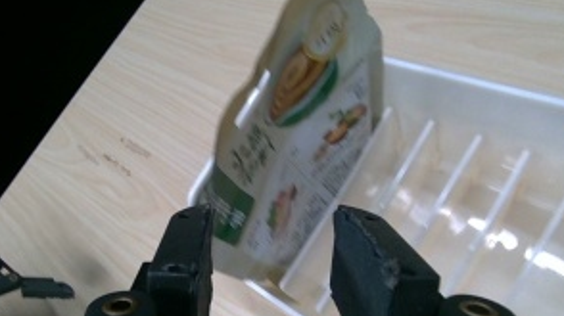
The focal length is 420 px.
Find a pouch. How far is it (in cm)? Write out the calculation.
Location: (296, 133)
Edges: (219, 267), (364, 6)
Apparent size = sqrt((364 - 219)**2 + (267 - 6)**2) = 299 px
Real size ~ 12.5 cm
Distance = focal length * real size / apparent size = 420 * 12.5 / 299 = 17.6 cm
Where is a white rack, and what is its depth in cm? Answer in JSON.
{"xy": [518, 102], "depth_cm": 18.5}
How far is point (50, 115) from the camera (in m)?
0.561
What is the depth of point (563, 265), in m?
0.228
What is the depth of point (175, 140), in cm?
39.5
